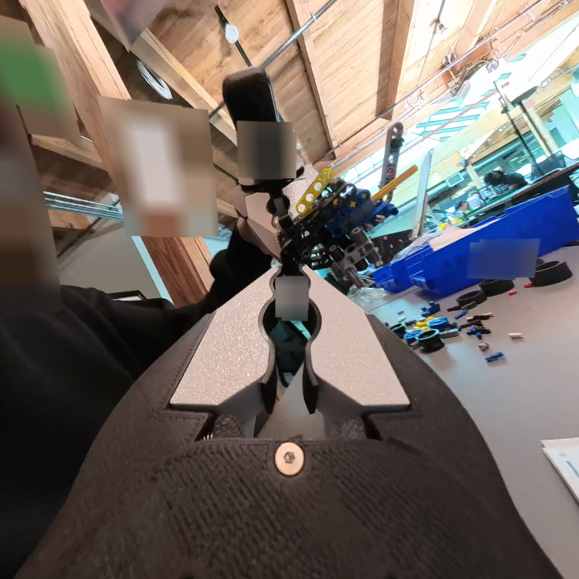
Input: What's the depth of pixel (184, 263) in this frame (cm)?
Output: It's roughly 96.6 cm from the lens.
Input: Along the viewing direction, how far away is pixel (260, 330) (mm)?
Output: It's roughly 87 mm from the lens.
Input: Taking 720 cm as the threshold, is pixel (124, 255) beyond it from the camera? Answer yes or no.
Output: No.
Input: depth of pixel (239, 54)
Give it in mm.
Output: About 2571 mm.
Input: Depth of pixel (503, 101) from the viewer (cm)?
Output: Looks like 277.6 cm.
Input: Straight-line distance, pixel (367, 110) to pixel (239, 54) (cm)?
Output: Somewhere around 293.3 cm.
